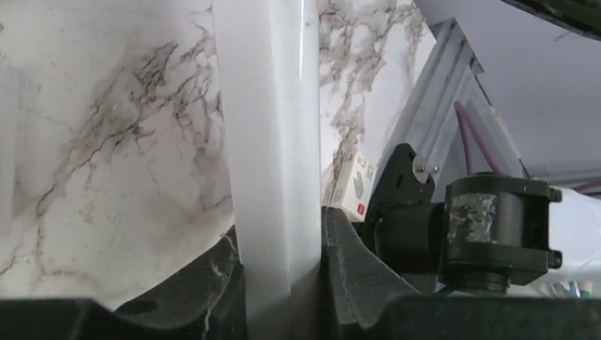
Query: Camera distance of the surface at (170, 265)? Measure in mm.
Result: 292 mm
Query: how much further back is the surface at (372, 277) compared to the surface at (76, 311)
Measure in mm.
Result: 48 mm
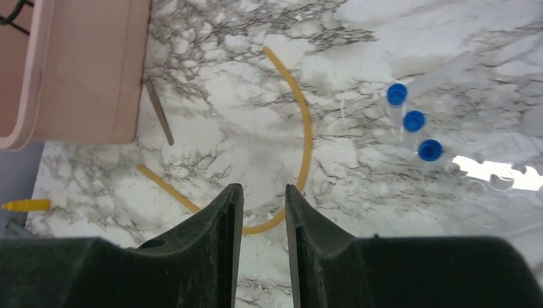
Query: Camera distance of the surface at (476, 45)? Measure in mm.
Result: 235 mm
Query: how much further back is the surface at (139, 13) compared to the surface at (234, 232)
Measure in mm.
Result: 277 mm
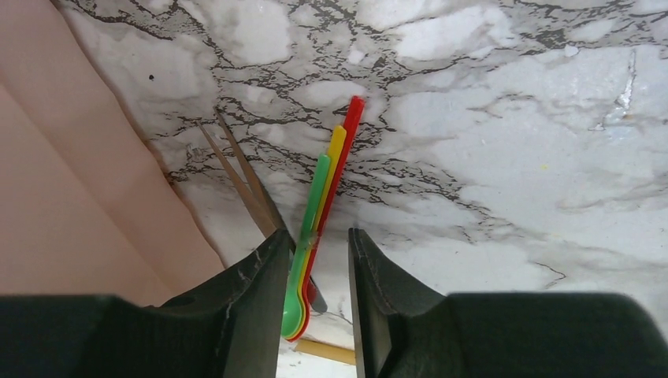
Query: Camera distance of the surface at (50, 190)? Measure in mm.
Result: 103 mm
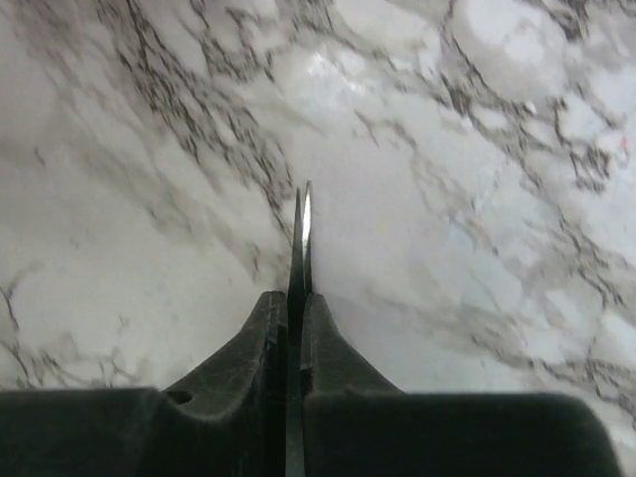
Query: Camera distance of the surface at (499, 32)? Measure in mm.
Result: 132 mm
